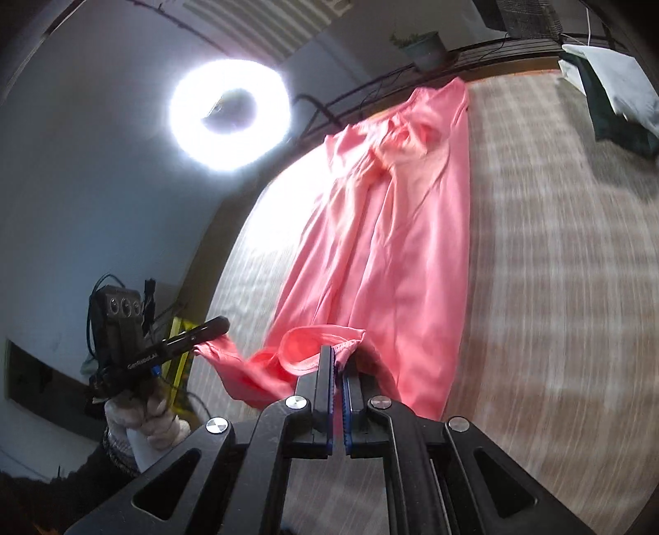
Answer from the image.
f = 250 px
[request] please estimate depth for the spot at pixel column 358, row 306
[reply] around 9 inches
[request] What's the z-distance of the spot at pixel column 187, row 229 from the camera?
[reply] around 89 inches
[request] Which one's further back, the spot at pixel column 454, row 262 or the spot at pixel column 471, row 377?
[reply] the spot at pixel column 454, row 262
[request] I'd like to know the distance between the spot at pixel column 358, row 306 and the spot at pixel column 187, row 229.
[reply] around 102 inches
